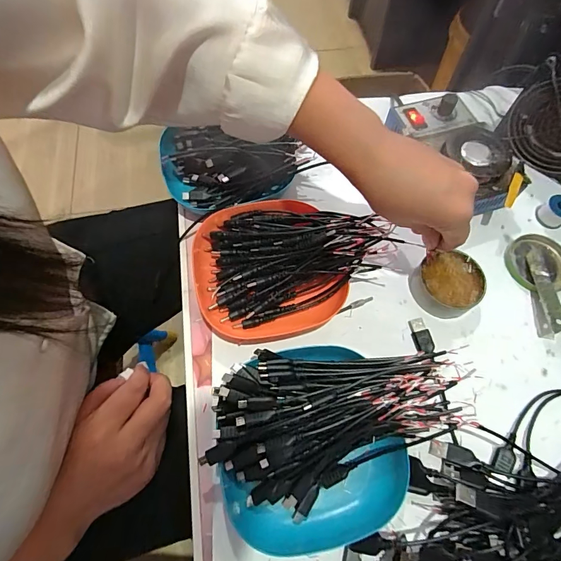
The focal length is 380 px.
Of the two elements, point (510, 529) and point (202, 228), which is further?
point (202, 228)

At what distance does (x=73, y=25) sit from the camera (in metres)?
0.23

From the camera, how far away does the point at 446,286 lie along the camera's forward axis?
1.187 ft

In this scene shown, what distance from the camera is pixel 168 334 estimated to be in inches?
33.44

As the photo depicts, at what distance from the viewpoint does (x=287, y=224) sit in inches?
14.45

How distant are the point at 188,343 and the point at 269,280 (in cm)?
9.4

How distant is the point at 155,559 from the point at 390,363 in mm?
669

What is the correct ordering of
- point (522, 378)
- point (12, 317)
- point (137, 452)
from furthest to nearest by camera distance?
point (522, 378)
point (137, 452)
point (12, 317)

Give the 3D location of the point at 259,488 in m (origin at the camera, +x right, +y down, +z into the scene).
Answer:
(-0.016, 0.160, 0.297)

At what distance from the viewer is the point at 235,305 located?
35.2cm

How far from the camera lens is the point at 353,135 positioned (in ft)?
0.86

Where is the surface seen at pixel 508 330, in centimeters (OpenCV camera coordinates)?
(22.4, 4.8, 36.4)

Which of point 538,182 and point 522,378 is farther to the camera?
point 538,182

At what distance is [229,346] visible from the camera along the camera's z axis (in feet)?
1.15

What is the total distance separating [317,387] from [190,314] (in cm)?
14.2

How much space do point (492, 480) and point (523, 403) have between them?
76 mm

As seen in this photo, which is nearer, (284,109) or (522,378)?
(284,109)

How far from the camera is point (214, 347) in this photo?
1.149 feet

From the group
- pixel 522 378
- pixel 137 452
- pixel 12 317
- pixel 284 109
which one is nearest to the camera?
pixel 12 317

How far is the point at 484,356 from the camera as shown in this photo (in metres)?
0.35

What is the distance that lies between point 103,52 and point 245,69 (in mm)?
93

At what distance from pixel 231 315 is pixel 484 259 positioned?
10.74 inches

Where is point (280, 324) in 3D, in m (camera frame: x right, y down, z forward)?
(0.000, 0.040, 0.356)
